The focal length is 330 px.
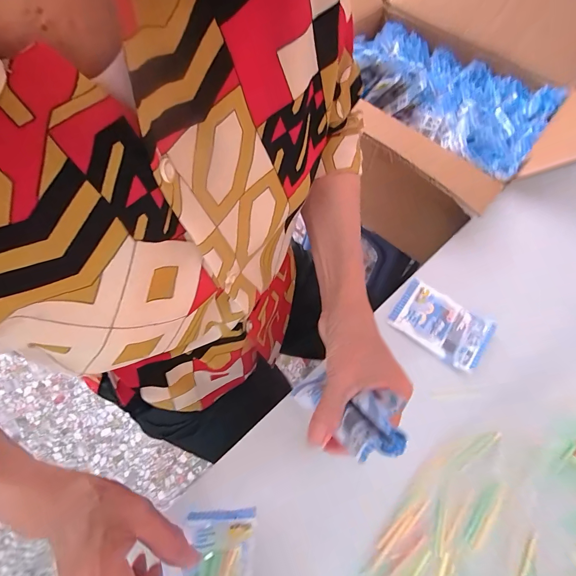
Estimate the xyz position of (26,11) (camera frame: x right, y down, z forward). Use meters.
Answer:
(-0.100, -0.105, 0.125)

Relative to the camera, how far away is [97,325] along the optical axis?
20.3cm

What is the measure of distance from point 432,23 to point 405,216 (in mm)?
413

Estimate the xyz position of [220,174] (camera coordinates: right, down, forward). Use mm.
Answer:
(-45, -75, 217)

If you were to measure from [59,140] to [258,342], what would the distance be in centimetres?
29.5

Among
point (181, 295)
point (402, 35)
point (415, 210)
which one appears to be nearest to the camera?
point (181, 295)

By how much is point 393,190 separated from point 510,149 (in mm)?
176

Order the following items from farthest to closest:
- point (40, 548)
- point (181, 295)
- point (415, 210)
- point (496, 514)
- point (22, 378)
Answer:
point (22, 378), point (40, 548), point (415, 210), point (496, 514), point (181, 295)

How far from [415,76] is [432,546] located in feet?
2.168

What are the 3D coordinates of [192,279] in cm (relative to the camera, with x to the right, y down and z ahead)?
(-6.8, -0.6, 23.4)

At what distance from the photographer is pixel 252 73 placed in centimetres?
19.7

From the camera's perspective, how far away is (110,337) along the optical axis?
211 millimetres

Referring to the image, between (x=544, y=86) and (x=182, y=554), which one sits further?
(x=544, y=86)

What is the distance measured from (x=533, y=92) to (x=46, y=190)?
0.756 m

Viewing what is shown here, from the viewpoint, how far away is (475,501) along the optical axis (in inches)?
12.43

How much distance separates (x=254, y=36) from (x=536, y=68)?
0.654 meters

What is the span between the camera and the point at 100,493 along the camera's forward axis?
24.8 cm

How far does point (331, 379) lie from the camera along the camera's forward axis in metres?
0.257

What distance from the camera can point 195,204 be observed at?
20.9 centimetres

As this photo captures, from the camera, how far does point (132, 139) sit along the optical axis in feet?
0.558

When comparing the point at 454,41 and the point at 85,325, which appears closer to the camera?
the point at 85,325

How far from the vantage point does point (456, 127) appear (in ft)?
1.660

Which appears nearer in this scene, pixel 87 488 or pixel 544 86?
pixel 87 488
